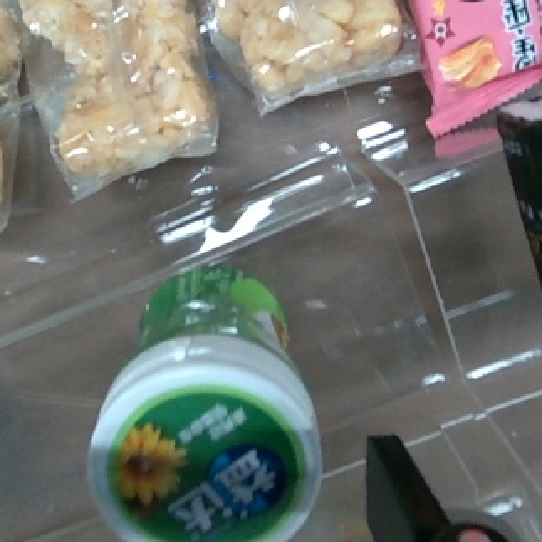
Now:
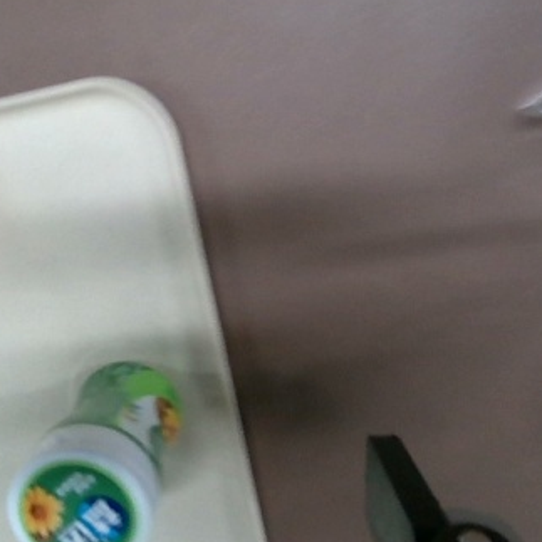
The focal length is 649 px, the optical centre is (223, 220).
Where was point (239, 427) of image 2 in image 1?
out of view
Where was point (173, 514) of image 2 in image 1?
out of view
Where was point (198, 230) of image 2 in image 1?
out of view
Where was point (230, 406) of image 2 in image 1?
out of view
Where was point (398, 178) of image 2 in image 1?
out of view
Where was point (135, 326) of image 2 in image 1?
out of view
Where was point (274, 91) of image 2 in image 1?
out of view
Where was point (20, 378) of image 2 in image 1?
out of view
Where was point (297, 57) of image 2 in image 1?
out of view
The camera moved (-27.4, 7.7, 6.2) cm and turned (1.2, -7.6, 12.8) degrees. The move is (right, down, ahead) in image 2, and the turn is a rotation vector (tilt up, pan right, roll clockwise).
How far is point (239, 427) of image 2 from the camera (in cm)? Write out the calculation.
Match in image 1: out of view, so can't triangulate
Depth by eye ≈ 30.7 cm
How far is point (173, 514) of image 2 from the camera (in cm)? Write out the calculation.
Match in image 1: out of view, so can't triangulate
Depth by eye ≈ 32.1 cm
